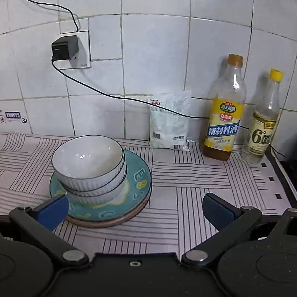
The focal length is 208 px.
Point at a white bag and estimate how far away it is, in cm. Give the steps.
Location: (170, 120)
Endpoints: (166, 147), (170, 92)
Span in the image = sqrt((170 - 166)**2 + (147 - 92)**2) = 55 px
Actual span ~ 14.2 cm
Depth = focal length * actual span / span in the image = 208 * 14.2 / 55 = 53.7 cm
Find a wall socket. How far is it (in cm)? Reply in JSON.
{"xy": [83, 58], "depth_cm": 45.7}
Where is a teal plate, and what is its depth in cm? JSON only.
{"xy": [137, 178], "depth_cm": 41.5}
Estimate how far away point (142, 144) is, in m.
0.562
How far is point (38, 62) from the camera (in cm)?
47.1
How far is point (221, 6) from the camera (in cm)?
35.6
